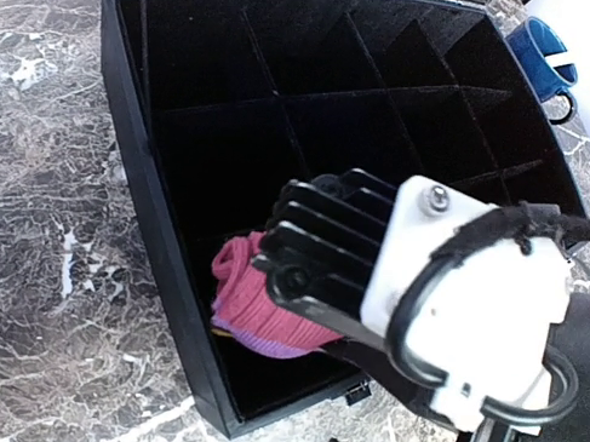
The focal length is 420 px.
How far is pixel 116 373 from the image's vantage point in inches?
8.22

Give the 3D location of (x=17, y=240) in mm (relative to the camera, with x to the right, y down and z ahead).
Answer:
(-162, 10, 207)

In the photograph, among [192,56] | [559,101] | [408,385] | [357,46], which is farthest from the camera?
[559,101]

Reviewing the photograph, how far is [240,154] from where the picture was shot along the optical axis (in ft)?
0.862

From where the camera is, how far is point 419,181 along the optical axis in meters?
0.091

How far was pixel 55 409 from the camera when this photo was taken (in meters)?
0.188

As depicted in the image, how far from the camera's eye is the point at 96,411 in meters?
0.197

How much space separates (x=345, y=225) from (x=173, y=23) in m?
0.204

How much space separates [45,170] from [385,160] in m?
0.226

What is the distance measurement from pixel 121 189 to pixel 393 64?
0.816ft

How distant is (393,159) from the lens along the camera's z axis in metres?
0.281

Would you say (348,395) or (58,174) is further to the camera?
(58,174)

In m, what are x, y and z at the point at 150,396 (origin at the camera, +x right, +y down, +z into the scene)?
(-0.081, 0.100, 0.212)

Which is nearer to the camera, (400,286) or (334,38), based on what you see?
(400,286)

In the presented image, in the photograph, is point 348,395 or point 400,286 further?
point 348,395

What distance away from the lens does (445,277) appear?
81 mm

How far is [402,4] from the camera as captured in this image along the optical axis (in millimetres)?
298

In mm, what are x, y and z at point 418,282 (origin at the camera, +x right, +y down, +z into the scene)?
(24, 12, 79)

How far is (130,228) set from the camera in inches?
9.33

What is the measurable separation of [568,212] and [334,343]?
0.265m

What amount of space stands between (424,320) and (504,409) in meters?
0.034

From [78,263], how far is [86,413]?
0.088m

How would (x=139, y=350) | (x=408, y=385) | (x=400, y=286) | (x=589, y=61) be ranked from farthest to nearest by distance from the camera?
(x=589, y=61) → (x=139, y=350) → (x=408, y=385) → (x=400, y=286)
